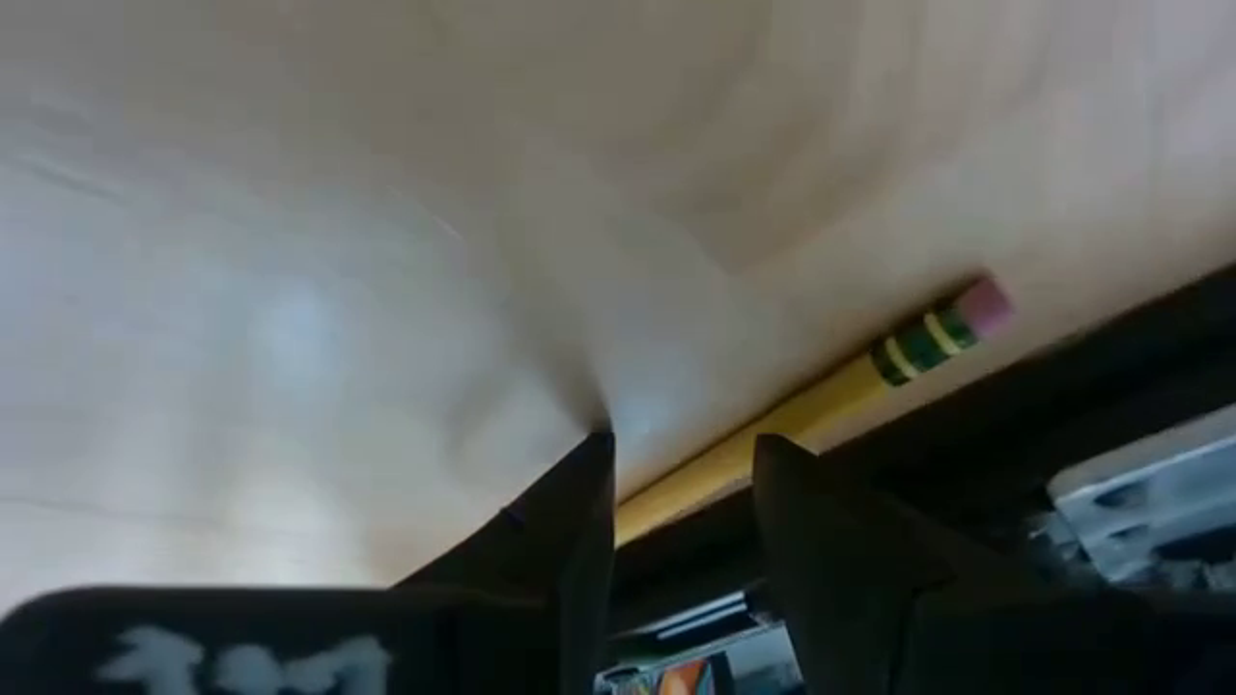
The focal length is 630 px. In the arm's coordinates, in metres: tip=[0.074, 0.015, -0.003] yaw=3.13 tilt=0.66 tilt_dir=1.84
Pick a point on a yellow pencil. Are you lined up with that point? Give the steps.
Yellow pencil: pixel (812, 414)
Going straight down, the gripper lands at: (676, 439)
Gap right in the image ≈ 0.022 m
Gap up in the image ≈ 0.008 m
Image right, in the arm's axes = (cos(yaw), sin(yaw)) = (cos(3.13), sin(3.13)) = (-1.000, 0.012)
Image up, in the arm's axes = (-sin(yaw), cos(yaw)) = (-0.012, -1.000)
Move = gap right × image right + gap up × image up = 0.022 × (-1.000, 0.012) + 0.008 × (-0.012, -1.000) = (-0.022, -0.008) m
Target = tip + move = (0.074, 0.015) + (-0.022, -0.008) = (0.052, 0.007) m
Length of the move = √((-0.022)² + (-0.008)²) = 0.023 m
Lined up (within 0.02 m)? 0.023 ≥ 0.02, so no
